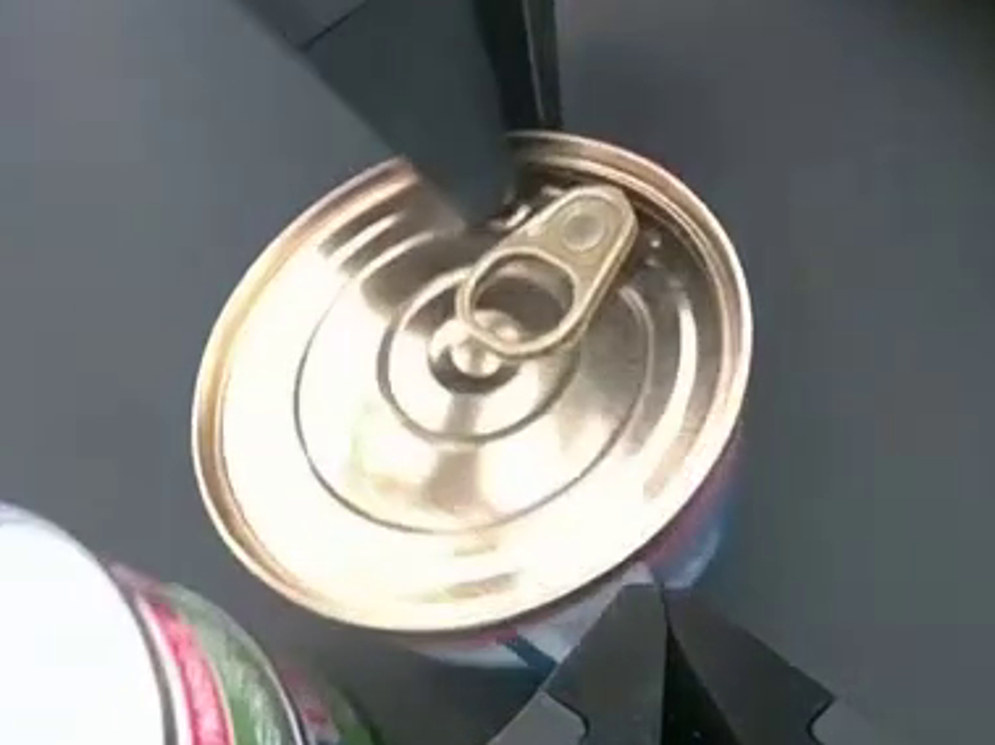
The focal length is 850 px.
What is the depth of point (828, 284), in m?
0.172
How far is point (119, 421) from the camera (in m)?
0.196
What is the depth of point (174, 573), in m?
0.174
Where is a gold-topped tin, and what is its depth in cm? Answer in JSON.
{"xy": [471, 384], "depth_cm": 12.8}
